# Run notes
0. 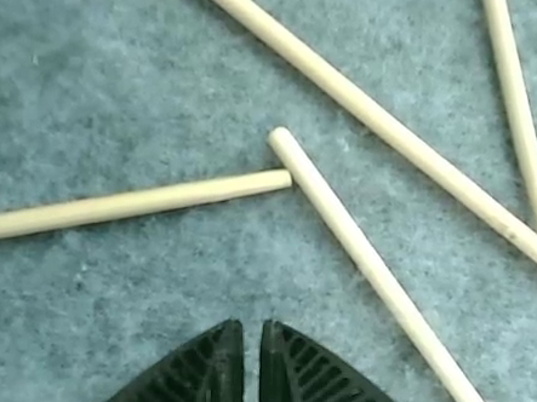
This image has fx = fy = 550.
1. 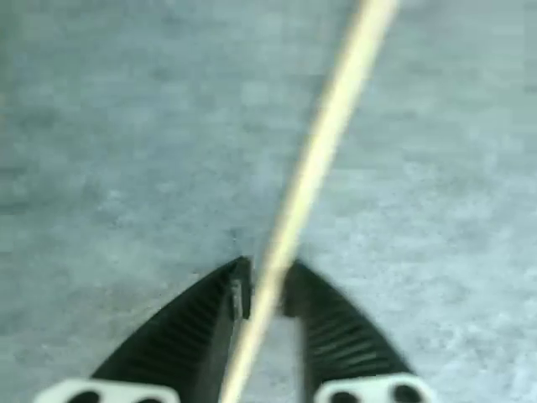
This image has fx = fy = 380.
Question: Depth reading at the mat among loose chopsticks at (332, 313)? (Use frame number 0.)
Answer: Looks like 13.5 centimeters.

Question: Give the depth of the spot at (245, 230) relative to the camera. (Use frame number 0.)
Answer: Around 13.4 centimeters.

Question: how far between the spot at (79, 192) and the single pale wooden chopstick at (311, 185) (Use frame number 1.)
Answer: My estimate is 6.8 centimeters.

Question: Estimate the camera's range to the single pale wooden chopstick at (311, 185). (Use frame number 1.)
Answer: Close to 11.3 centimeters.

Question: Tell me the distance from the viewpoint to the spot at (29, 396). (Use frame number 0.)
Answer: The depth is 12.5 centimeters.

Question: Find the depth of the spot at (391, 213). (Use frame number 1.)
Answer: Somewhere near 11.6 centimeters.

